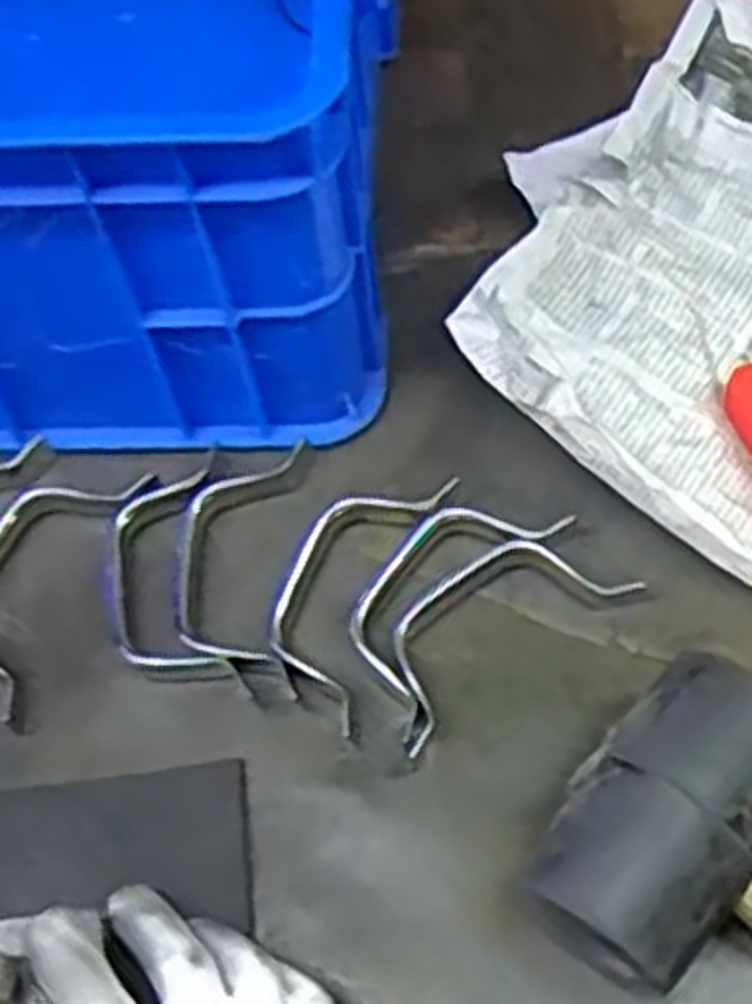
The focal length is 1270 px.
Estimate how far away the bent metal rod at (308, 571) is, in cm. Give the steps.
Edge pixels: (451, 478), (347, 741)
Physical size: about 12.2 cm
Apparent size = sqrt((451 - 347)^2 + (741 - 478)^2) = 283 px
Depth = focal length * physical size / apparent size = 1270 * 12.2 / 283 = 54.7 cm
